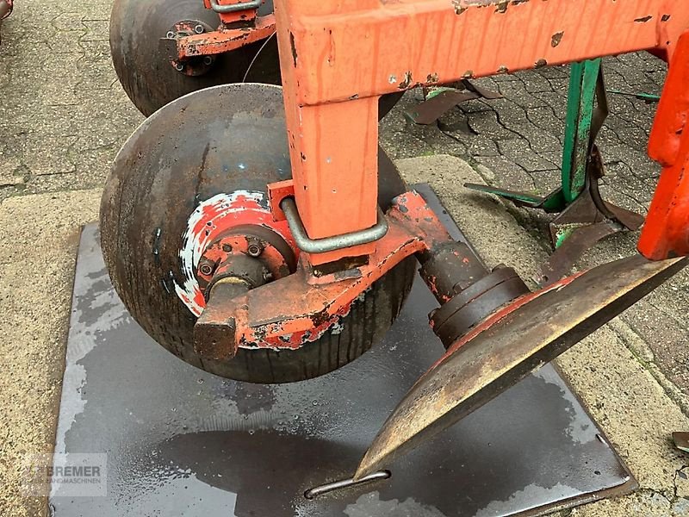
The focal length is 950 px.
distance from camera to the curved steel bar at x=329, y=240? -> ~4.2 feet
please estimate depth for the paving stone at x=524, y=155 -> ~7.8 feet
